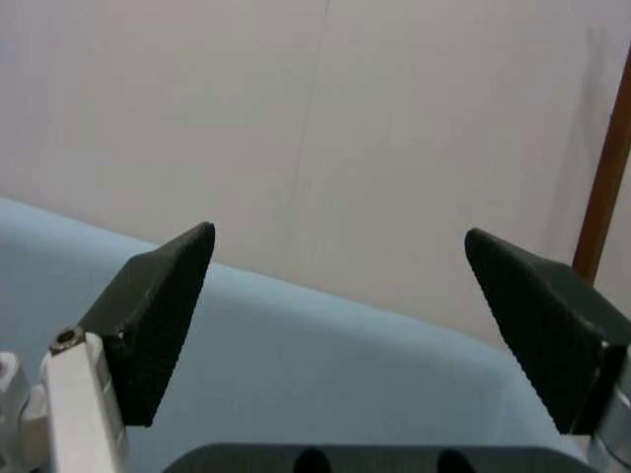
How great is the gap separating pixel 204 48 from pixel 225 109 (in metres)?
0.08

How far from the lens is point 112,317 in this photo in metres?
0.08

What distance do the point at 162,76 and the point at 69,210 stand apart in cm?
25.7

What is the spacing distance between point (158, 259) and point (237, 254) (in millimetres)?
377

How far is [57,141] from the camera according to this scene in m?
0.55

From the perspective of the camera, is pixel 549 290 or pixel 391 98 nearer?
pixel 549 290

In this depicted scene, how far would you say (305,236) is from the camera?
1.525 feet

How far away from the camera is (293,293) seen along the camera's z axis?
33.6 centimetres

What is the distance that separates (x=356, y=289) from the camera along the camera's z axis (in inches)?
19.73

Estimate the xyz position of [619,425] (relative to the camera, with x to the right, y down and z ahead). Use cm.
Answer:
(6.9, 3.1, 7.1)

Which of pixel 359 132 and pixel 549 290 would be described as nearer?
pixel 549 290

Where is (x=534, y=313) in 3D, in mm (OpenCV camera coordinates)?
(63, 16, 90)

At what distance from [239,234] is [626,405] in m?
0.43

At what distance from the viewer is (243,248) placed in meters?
0.47

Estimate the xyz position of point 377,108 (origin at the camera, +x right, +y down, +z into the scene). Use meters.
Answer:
(0.094, -0.139, 0.459)

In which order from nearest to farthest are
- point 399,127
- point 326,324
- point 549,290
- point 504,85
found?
point 549,290 → point 326,324 → point 399,127 → point 504,85

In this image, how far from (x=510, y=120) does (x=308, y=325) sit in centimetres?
58.6

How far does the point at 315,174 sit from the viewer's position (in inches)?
17.27

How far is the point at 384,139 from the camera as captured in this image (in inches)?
18.06

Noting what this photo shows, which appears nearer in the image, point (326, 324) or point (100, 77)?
point (326, 324)

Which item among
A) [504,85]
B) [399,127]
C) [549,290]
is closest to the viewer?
[549,290]

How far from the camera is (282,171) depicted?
0.43 m

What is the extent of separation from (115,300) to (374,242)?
0.43 meters
